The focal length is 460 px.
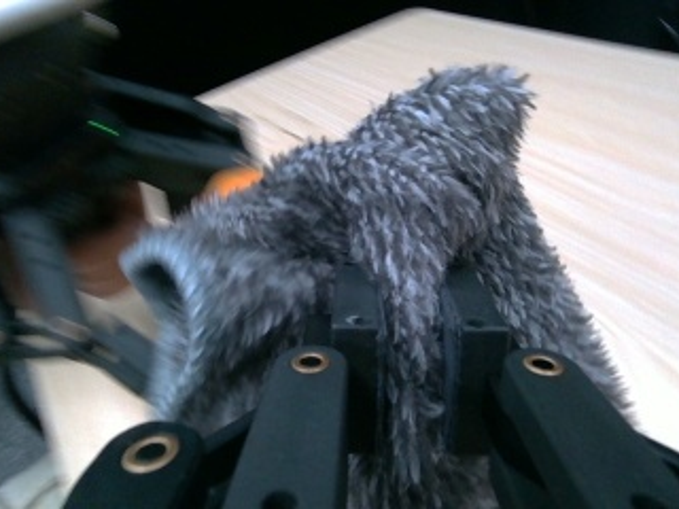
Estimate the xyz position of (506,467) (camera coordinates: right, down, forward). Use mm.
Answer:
(25, 32, 67)

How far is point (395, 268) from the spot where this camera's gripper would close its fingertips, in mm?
29

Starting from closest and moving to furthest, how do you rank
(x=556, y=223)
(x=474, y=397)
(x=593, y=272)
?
(x=474, y=397), (x=593, y=272), (x=556, y=223)

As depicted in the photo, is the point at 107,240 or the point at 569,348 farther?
the point at 107,240

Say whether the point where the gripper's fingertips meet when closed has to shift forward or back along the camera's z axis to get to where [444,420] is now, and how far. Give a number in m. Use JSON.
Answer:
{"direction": "back", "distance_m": 0.032}

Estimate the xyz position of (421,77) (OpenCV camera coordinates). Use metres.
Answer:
(0.088, -0.191, 0.493)

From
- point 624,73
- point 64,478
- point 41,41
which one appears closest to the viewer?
point 41,41

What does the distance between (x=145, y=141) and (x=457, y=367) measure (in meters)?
0.149

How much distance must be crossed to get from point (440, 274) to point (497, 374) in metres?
0.021

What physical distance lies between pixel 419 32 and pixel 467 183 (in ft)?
1.903

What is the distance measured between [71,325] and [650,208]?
0.323 m

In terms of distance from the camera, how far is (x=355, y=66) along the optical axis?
0.547 m

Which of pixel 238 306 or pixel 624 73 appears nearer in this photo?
pixel 238 306

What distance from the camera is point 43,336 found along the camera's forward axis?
13.9cm

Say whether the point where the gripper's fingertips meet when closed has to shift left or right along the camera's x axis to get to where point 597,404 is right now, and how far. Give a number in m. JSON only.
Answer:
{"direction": "right", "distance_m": 0.022}

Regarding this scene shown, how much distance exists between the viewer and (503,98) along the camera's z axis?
0.093 m

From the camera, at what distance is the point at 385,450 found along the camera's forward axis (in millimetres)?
80

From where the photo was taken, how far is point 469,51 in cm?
52.2

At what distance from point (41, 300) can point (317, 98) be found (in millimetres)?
407

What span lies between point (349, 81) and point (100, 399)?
1.321ft

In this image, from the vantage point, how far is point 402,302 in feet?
0.270

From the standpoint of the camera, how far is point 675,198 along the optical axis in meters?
0.292

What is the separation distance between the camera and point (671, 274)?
0.819 ft

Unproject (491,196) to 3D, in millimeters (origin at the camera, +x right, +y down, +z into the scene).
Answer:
(31, -12, 92)

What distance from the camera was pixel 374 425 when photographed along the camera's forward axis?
0.077 metres

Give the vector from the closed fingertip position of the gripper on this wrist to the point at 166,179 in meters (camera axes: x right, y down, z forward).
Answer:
(-0.077, -0.037, 0.062)
